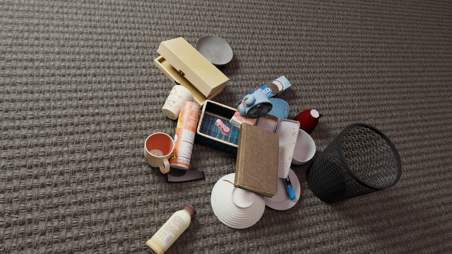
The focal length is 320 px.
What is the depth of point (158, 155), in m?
0.938
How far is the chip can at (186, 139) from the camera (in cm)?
103.5
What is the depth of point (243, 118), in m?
1.082
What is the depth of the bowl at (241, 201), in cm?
100.1
